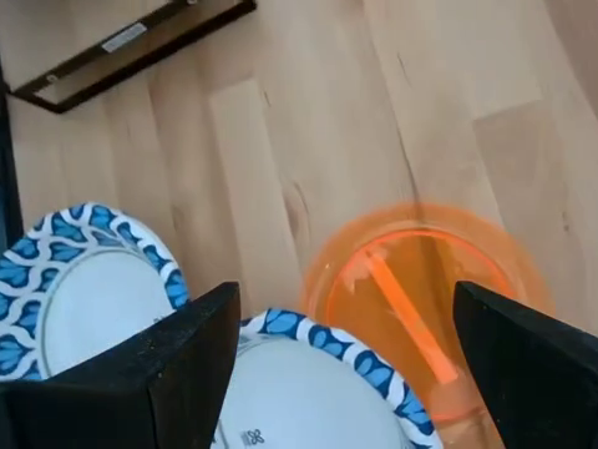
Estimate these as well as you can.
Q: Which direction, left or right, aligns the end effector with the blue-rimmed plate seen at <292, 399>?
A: left
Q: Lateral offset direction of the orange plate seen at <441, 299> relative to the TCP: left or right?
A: right
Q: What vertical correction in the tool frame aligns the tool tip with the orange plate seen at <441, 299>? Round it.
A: down: 8 cm
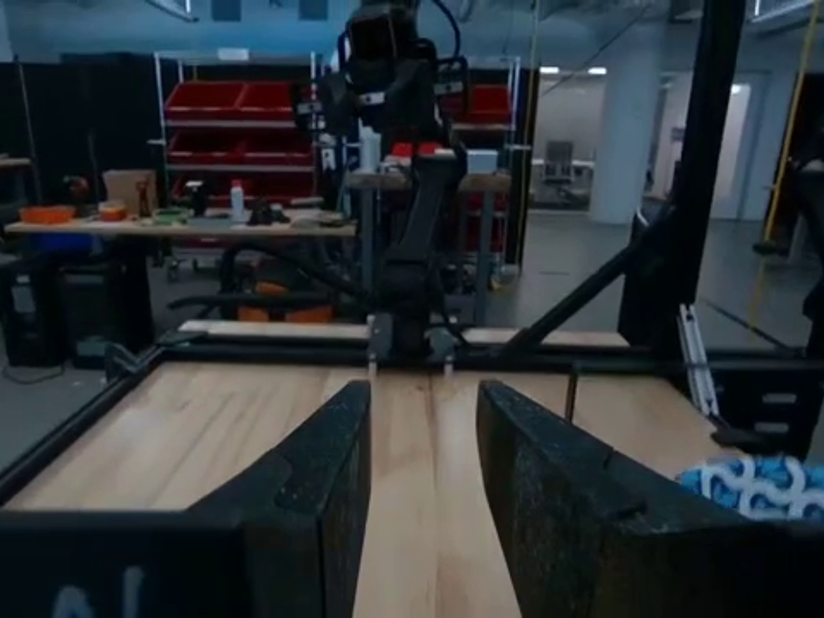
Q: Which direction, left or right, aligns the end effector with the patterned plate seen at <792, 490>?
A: right
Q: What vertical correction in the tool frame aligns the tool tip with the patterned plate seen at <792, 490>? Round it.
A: down: 16 cm
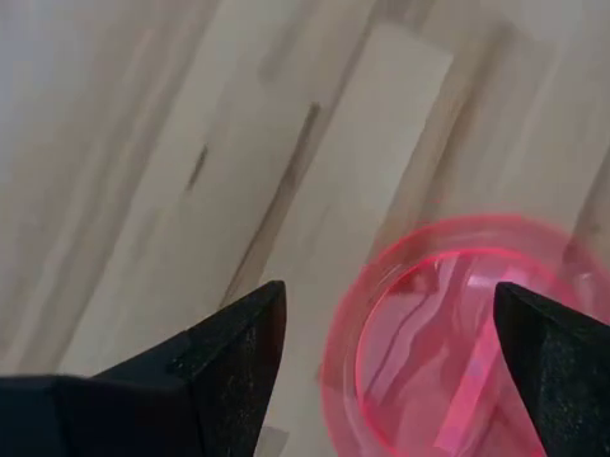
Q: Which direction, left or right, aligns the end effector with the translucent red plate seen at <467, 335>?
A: right
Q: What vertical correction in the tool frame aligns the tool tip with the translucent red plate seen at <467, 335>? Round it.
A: down: 6 cm
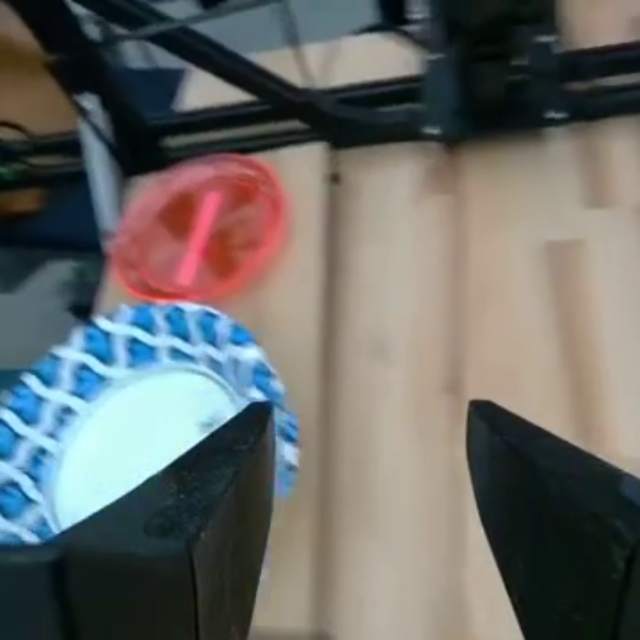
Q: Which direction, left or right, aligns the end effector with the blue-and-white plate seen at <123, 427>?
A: left
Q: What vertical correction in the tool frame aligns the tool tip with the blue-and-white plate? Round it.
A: down: 14 cm
